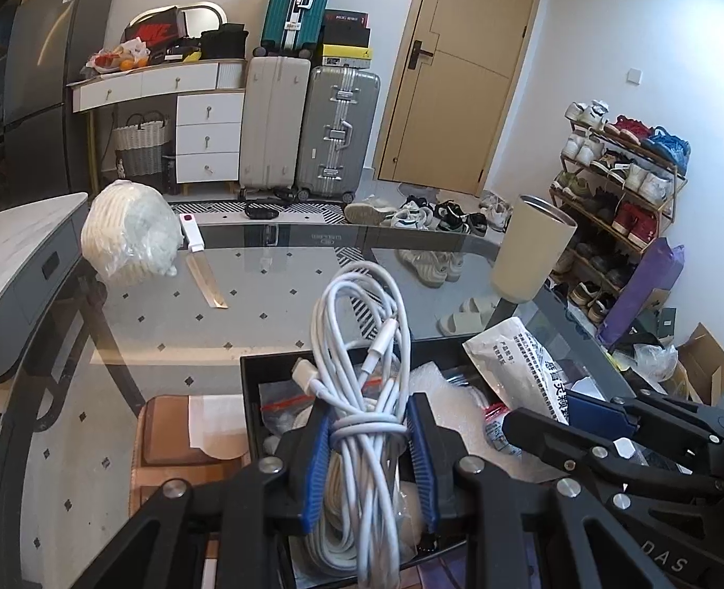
Prompt: In this image, which is closer: point (639,380) or point (140,142)?
Response: Point (639,380)

Prompt: i need the depth for point (211,395)
Response: About 21 cm

Prompt: how far away is point (211,395) from point (255,83)
Response: About 151 cm

Prompt: how far away is point (245,180) from the camera in this shot
Response: About 152 cm

